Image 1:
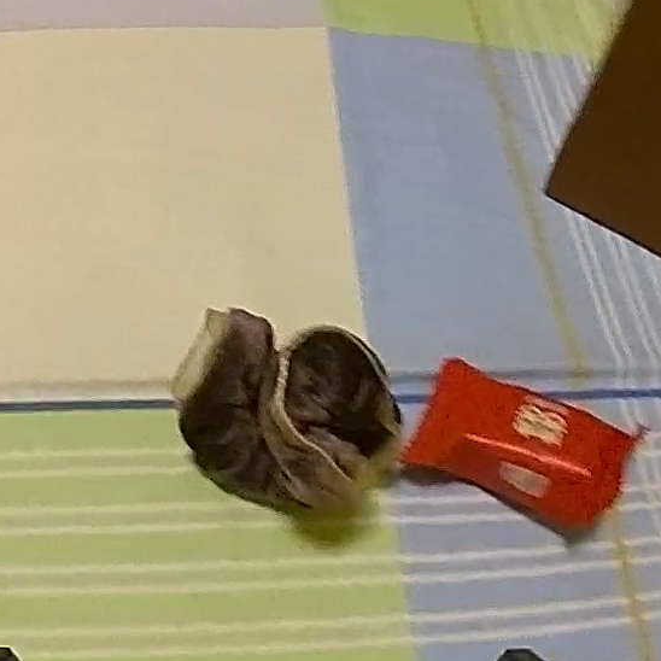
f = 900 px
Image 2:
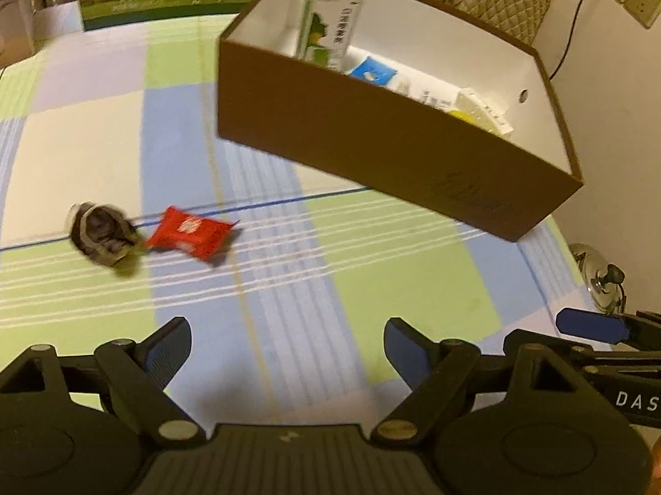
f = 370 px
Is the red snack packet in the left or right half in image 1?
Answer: right
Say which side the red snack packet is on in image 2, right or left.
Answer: left
